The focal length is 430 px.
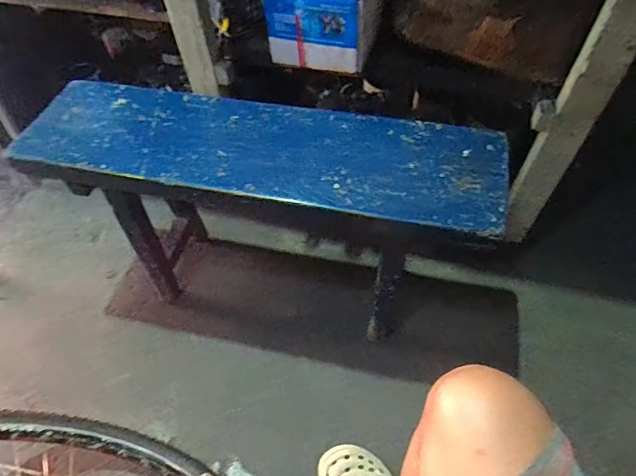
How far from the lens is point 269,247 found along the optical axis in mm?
1178

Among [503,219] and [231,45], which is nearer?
[503,219]

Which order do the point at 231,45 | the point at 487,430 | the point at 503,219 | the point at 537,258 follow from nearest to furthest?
the point at 487,430, the point at 503,219, the point at 231,45, the point at 537,258

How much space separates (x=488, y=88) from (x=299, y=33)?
37.7cm

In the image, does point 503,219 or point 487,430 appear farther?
point 503,219

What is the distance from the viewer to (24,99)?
1.233 metres

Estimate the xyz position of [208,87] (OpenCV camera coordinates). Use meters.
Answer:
(-0.234, -0.320, 0.920)

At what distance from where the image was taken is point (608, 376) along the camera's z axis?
995 mm

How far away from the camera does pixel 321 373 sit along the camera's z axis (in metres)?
0.968

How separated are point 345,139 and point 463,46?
0.932ft

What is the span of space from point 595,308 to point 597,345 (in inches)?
3.47

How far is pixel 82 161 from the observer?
722mm

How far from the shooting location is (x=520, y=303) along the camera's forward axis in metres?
1.032

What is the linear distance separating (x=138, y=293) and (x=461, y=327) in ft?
2.650

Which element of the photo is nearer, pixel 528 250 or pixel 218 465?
pixel 218 465

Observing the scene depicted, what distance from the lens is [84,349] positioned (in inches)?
39.11

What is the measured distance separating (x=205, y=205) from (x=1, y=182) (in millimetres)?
711

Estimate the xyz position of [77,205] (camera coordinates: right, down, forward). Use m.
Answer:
(-0.715, -0.095, 1.267)

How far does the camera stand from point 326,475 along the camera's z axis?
78.5 cm

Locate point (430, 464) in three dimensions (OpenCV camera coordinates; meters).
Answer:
(0.117, 0.238, 0.437)

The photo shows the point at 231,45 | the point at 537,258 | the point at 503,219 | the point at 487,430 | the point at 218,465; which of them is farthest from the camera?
the point at 537,258

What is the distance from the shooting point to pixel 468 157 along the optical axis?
697 mm

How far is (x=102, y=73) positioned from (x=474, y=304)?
4.186ft
